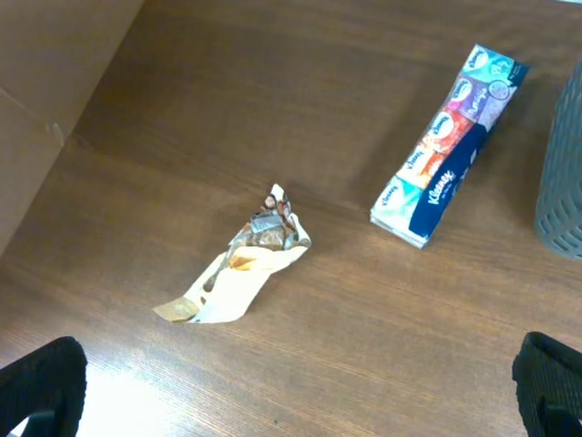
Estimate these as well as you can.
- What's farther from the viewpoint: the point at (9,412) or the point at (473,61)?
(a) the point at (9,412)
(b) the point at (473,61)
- b
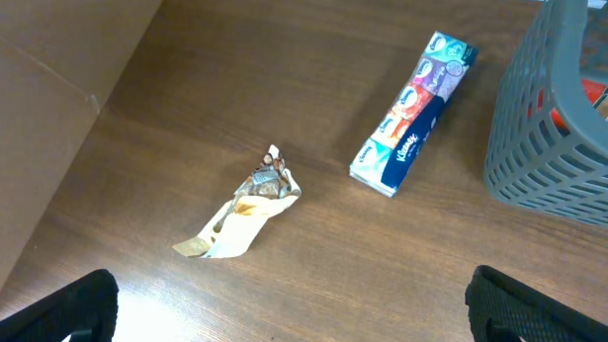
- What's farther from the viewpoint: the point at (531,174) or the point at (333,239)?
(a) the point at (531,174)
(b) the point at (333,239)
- b
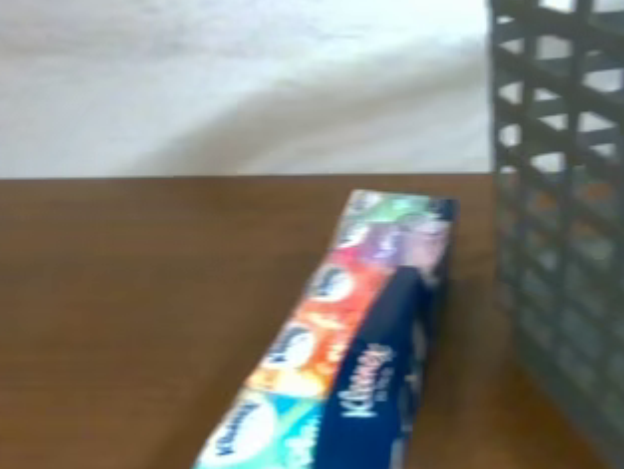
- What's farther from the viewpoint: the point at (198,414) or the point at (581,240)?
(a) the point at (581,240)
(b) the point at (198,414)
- b
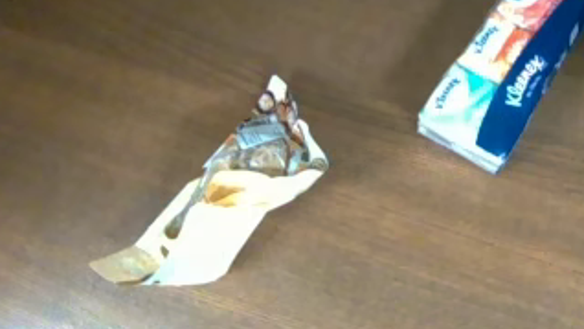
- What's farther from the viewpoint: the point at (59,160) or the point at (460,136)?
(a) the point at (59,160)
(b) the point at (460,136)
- a
